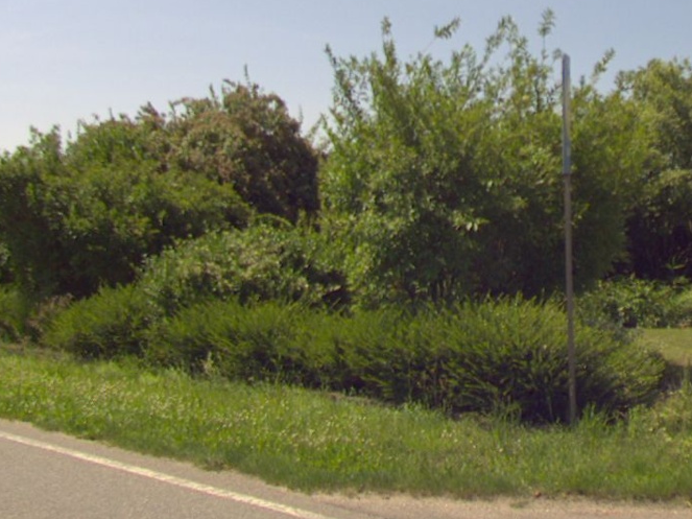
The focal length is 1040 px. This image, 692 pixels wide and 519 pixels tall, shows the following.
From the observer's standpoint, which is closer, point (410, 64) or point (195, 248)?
point (410, 64)

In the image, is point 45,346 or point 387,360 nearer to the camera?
point 387,360

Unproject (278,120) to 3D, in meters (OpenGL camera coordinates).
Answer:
(-1.15, 2.36, -18.20)

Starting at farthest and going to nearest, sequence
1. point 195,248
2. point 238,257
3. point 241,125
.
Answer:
1. point 241,125
2. point 195,248
3. point 238,257

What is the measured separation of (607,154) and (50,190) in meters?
7.70

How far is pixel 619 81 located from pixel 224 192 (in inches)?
302

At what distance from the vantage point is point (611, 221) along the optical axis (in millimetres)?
10262

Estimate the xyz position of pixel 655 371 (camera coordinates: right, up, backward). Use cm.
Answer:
(246, -86, -810)

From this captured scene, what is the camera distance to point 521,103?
35.0 ft

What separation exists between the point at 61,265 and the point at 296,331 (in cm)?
573

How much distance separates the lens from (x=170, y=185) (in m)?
15.2

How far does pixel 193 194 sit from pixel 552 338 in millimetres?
9091

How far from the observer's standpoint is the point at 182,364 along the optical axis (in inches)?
435

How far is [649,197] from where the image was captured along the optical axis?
10.2 m

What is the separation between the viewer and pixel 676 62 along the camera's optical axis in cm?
2259

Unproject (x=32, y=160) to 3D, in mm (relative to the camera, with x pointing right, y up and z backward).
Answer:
(-4476, 1405, -15373)

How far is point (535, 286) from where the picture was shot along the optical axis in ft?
34.3

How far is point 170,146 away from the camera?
1739 cm

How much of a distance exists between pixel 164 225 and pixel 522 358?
27.2ft

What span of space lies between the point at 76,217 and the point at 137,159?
309 cm

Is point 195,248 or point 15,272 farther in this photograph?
point 15,272

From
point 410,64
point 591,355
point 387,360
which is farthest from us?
point 410,64

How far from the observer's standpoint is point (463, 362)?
826 centimetres
